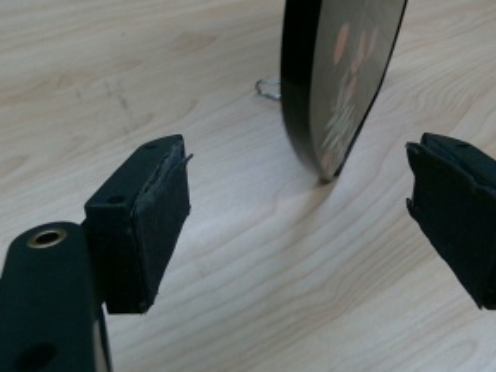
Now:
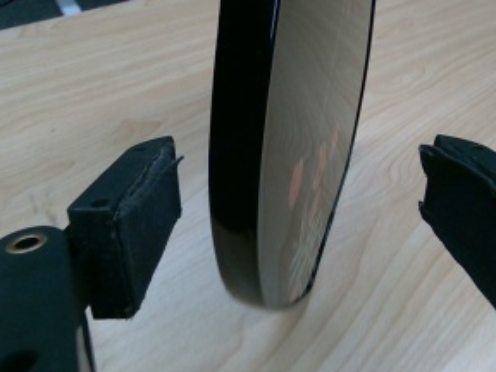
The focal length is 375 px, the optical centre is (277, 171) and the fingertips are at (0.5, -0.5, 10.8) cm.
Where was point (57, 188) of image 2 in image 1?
[127, 79]
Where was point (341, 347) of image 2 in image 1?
[358, 224]
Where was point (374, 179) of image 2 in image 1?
[403, 103]
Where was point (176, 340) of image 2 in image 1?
[223, 200]
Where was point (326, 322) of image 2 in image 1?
[347, 205]
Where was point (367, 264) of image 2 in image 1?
[388, 167]
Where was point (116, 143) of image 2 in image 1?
[176, 50]
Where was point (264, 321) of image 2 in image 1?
[294, 197]
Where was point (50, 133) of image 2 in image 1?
[121, 36]
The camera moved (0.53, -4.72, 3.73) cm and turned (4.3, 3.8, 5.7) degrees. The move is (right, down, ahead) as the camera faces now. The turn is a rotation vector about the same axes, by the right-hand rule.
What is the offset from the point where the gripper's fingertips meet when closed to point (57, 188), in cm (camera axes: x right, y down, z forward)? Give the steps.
Match in image 1: (127, 79)
Lens distortion: small
With the camera's turn undone = (127, 79) rotated by (-4.3, -3.8, -5.7) degrees = (92, 123)
Disparity in y = 123 − 188 = -65 px
Pixels from centre = 123 − 171 = -48 px
Depth = (focal length × move down − pixels from centre × move ahead) / disparity = (375 × (-4.72) − (-48) × 3.73) / (-65) = (-1770 − (-179.04)) / (-65) = -1590.96 / (-65) = 24.5 cm
Right of the camera ≈ -14.5 cm
Down from the camera ≈ 1.2 cm
From the fingertips = (right, down, depth) − fingertips = (-14.5, 1.2, 24.5) − (0.5, -0.5, 10.8) = (-15.0, 1.7, 13.7) cm
Between the fingers? no
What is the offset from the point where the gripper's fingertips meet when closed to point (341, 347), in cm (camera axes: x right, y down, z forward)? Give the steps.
Match in image 1: (358, 224)
Lens distortion: small
With the camera's turn undone = (358, 224) rotated by (-4.3, -3.8, -5.7) degrees = (339, 245)
Disparity in y = 245 − 347 = -102 px
Pixels from centre = 245 − 171 = 74 px
Depth = (focal length × move down − pixels from centre × move ahead) / disparity = (375 × (-4.72) − 74 × 3.73) / (-102) = (-1770 − 276.02) / (-102) = -2046.02 / (-102) = 20.1 cm
Right of the camera = (x − centre x) × depth / focal length = (341 − 277) × 20.1 / 375 = 3.4 cm
Down from the camera = (y − centre y) × depth / focal length = (347 − 171) × 20.1 / 375 = 9.4 cm
From the fingertips = (right, down, depth) − fingertips = (3.4, 9.4, 20.1) − (0.5, -0.5, 10.8) = (2.9, 9.9, 9.3) cm
Between the fingers? no
